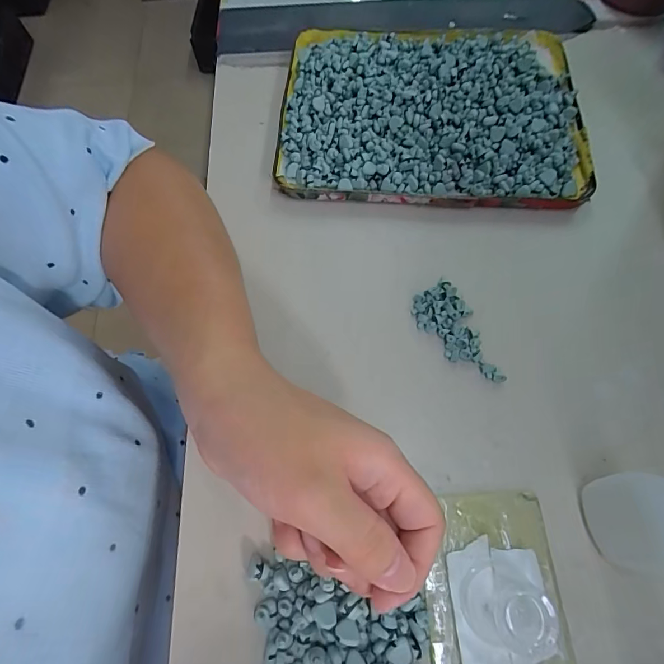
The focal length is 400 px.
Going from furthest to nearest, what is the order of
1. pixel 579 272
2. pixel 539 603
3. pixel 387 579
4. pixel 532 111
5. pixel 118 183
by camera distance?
pixel 532 111 > pixel 579 272 > pixel 118 183 > pixel 539 603 > pixel 387 579

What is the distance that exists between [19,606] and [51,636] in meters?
0.024

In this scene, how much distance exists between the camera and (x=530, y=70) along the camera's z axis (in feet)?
1.156

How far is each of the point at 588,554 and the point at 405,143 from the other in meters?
0.307

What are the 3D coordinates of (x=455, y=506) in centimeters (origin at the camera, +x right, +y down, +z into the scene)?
(6.9, 9.8, 22.7)

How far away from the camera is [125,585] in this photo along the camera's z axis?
240mm

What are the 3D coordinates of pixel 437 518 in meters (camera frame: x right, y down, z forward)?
(0.044, 0.078, 0.170)

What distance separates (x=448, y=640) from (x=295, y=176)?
0.314m

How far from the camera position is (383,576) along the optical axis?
153 millimetres

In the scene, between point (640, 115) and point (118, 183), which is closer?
point (118, 183)

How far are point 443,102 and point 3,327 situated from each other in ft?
1.145

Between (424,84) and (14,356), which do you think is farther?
(424,84)

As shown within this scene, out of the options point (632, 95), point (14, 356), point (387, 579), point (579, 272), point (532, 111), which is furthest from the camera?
point (632, 95)

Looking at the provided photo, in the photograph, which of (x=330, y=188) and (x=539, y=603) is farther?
(x=330, y=188)

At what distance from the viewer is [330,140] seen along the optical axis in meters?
0.325

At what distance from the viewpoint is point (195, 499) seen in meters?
0.228

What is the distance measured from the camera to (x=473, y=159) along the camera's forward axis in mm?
319

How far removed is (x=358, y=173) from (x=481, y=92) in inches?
5.21

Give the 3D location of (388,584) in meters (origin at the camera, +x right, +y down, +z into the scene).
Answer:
(0.022, 0.097, 0.155)

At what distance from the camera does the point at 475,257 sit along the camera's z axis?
304 mm

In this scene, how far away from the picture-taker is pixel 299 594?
21.2 cm

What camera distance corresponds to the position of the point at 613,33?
41.8cm

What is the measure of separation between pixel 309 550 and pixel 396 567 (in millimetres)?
43
